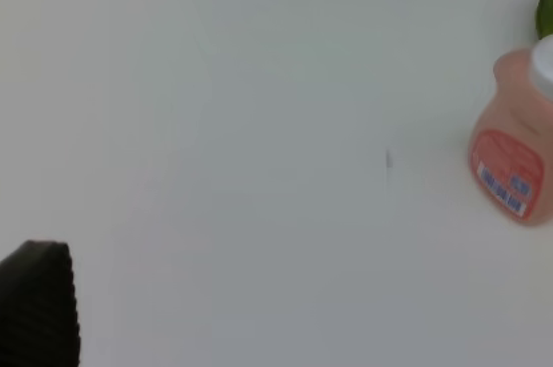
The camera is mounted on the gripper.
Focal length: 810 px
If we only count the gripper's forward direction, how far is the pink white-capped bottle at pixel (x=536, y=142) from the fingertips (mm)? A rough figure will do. Approx. 201mm.
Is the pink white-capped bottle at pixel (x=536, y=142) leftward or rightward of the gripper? Confirmed: right.
